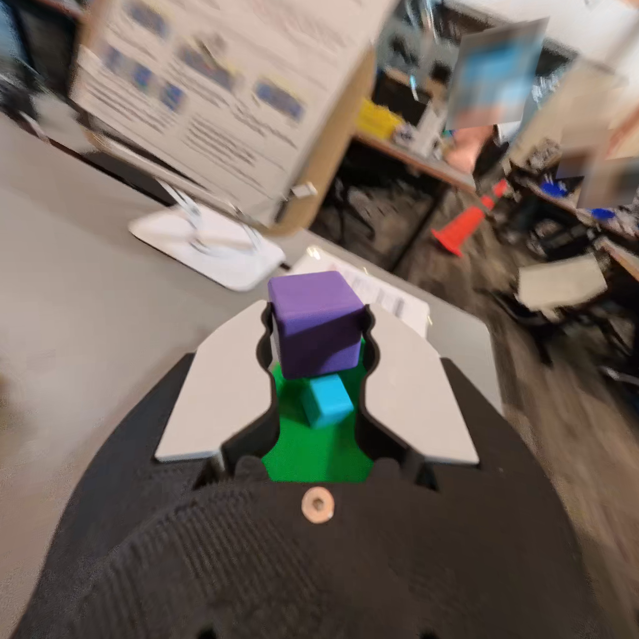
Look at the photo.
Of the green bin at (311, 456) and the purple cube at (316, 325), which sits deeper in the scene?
green bin
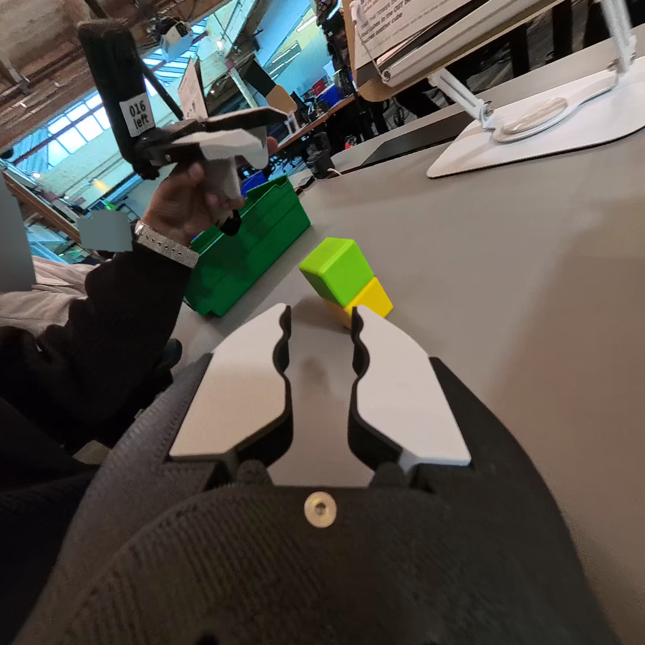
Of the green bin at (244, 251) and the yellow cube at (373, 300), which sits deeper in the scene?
green bin
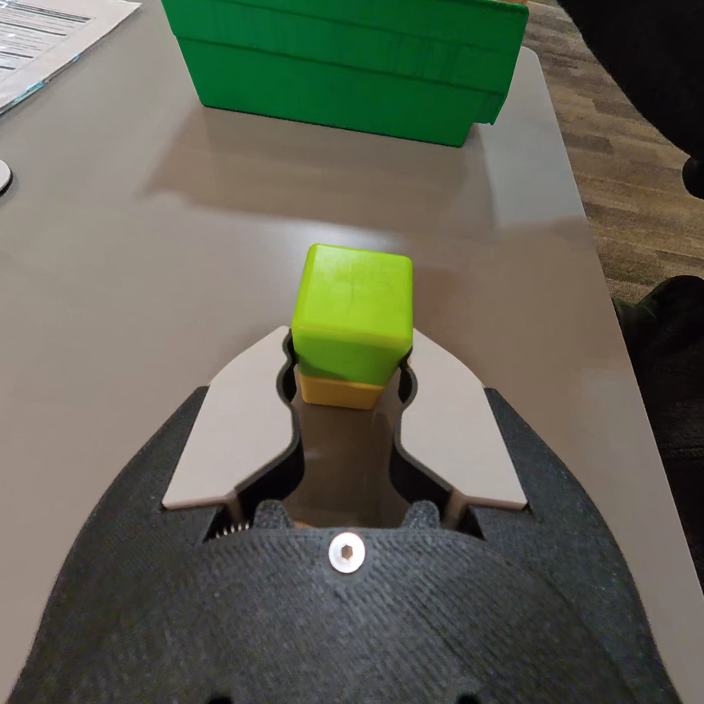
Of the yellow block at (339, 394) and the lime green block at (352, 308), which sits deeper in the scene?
yellow block
